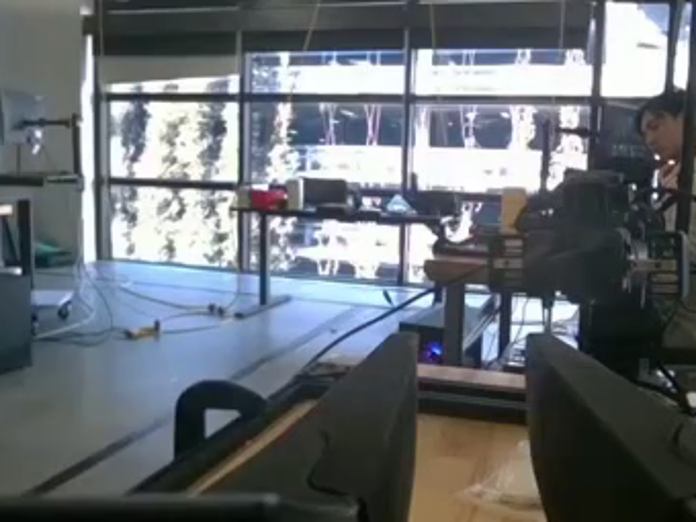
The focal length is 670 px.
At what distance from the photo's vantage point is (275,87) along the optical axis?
5.065m

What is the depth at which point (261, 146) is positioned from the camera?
5149 millimetres

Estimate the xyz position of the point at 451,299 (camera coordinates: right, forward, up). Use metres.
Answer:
(0.322, 2.032, -0.119)

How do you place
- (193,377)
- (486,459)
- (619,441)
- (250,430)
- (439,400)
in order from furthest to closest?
(193,377), (439,400), (250,430), (486,459), (619,441)

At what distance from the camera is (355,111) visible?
192.63 inches

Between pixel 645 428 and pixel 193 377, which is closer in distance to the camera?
pixel 645 428

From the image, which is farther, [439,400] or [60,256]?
[60,256]

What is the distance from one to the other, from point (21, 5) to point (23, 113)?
2.657ft

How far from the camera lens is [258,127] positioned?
16.861 ft

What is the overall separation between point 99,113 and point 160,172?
701mm

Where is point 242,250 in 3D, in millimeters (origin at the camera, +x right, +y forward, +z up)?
(-791, 5204, 82)

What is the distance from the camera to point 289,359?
3884 millimetres

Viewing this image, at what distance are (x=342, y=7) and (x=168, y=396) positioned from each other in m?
3.049

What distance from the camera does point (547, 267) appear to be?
1.776ft

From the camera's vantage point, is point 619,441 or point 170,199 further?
point 170,199

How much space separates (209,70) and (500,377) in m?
4.798

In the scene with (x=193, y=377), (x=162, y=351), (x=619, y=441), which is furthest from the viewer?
(x=162, y=351)

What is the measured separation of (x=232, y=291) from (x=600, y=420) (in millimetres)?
5107

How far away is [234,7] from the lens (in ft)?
16.712

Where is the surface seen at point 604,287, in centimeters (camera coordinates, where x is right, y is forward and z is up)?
(21.5, 53.4, -2.2)

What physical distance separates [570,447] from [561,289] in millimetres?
487

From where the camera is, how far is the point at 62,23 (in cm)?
529.5

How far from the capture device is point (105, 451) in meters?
2.724
